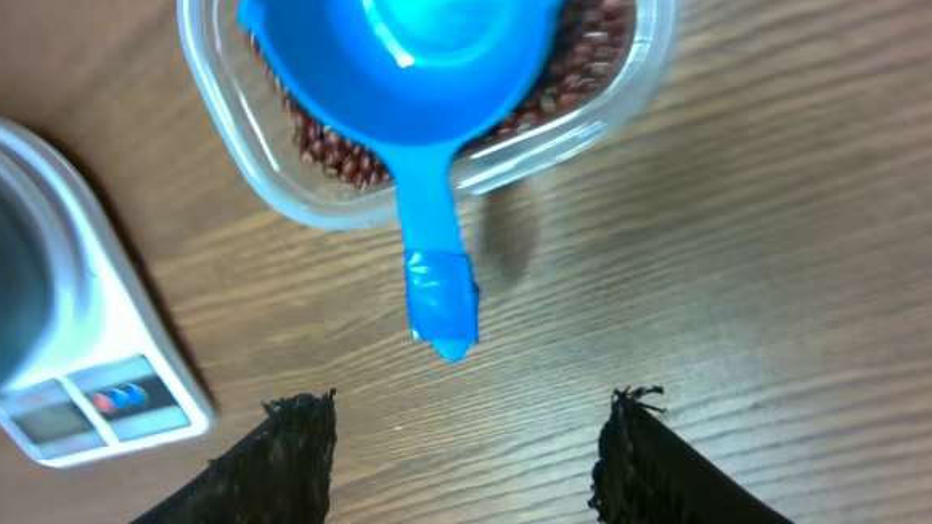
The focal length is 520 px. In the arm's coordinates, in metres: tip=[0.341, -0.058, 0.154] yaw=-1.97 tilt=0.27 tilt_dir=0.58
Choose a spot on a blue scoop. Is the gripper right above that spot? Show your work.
Blue scoop: at (402, 31)
Going straight down, the gripper lands at: (553, 215)
Error right in the picture: about -0.049 m
Error up in the picture: about 0.077 m
Picture right, in the arm's axes = (cos(yaw), sin(yaw)) = (cos(-1.97), sin(-1.97)) = (-0.389, -0.921)
Picture up, in the arm's axes = (-sin(yaw), cos(yaw)) = (0.921, -0.389)
Move = error right * picture right + error up * picture up = -0.049 * (-0.389, -0.921) + 0.077 * (0.921, -0.389) = (0.090, 0.015) m
Goal = tip + move = (0.341, -0.058) + (0.090, 0.015) = (0.431, -0.043) m
Distance to move = sqrt(0.090^2 + 0.015^2) = 0.091 m
Lined up (within 0.02 m)? 0.091 >= 0.02, so no
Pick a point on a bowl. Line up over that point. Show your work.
Bowl: at (323, 203)
Going straight down, the gripper lands at: (553, 215)
Error right in the picture: about -0.079 m
Error up in the picture: about 0.017 m
Picture right, in the arm's axes = (cos(yaw), sin(yaw)) = (cos(-1.97), sin(-1.97)) = (-0.389, -0.921)
Picture up, in the arm's axes = (-sin(yaw), cos(yaw)) = (0.921, -0.389)
Move = error right * picture right + error up * picture up = -0.079 * (-0.389, -0.921) + 0.017 * (0.921, -0.389) = (0.046, 0.066) m
Goal = tip + move = (0.341, -0.058) + (0.046, 0.066) = (0.387, 0.008) m
Distance to move = sqrt(0.046^2 + 0.066^2) = 0.080 m
Lined up to begin with (within 0.02 m)? 0.080 >= 0.02, so no
